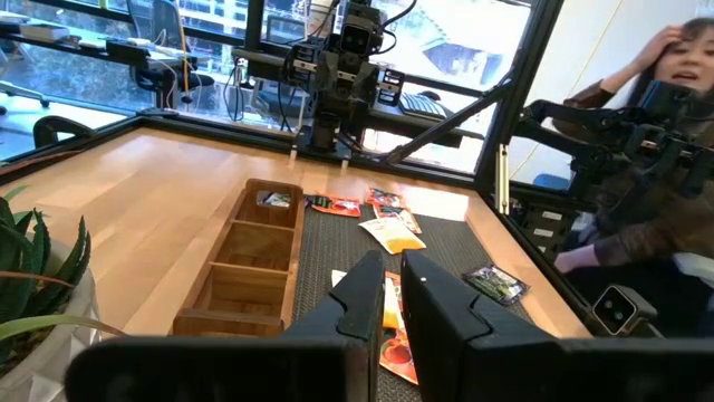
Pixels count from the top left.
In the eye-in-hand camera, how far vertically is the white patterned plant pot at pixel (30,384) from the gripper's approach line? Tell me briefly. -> Estimate: 1.6 inches down.
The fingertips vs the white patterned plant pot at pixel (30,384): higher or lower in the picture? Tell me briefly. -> In the picture, the fingertips appear higher than the white patterned plant pot at pixel (30,384).
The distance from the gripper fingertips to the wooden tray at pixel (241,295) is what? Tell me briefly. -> My estimate: 9.6 inches.
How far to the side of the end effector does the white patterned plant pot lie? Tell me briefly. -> I'd say 4.6 inches to the left.
